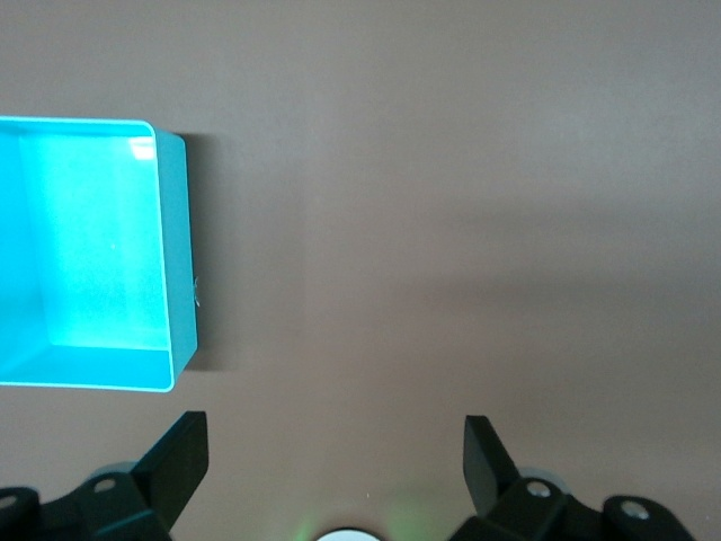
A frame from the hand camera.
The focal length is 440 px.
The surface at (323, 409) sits 65.2 cm from the camera.
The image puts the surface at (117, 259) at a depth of 60.6 cm.
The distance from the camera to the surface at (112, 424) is 66.6 cm.
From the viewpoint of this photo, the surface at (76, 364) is 58.8 cm away.
